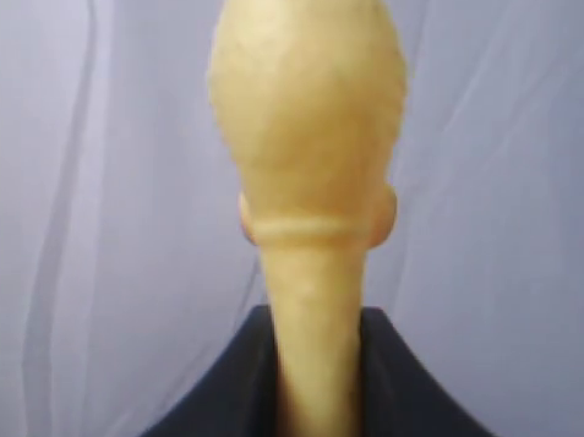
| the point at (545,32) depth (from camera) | 18.8 inches |
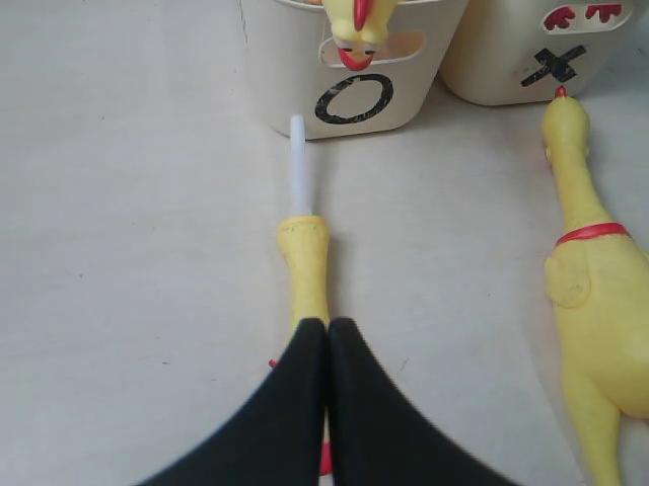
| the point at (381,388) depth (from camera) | 3.4 inches |
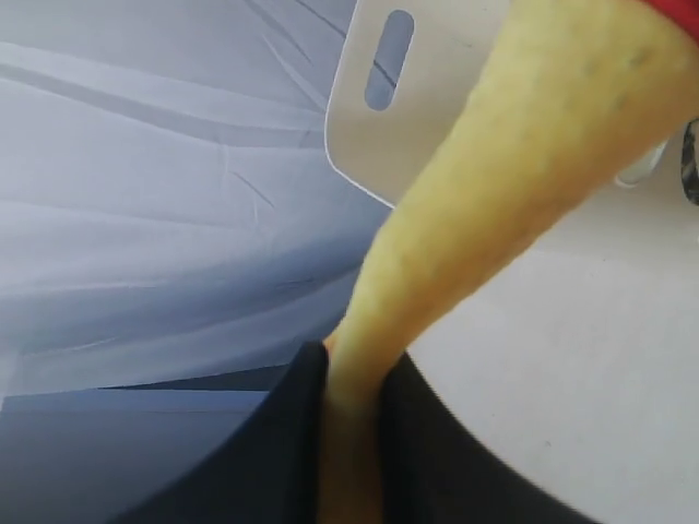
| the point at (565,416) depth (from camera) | 13.9 inches |
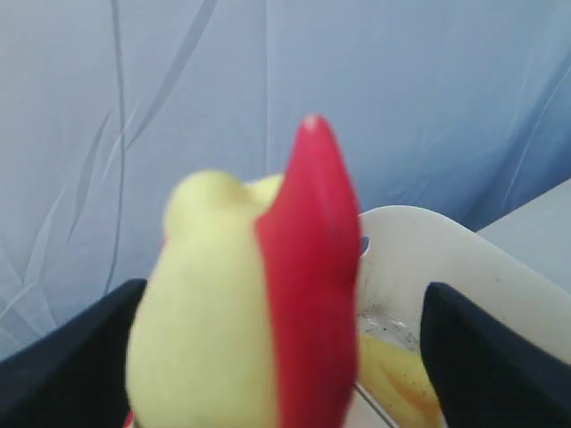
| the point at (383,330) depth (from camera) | 18.1 inches |
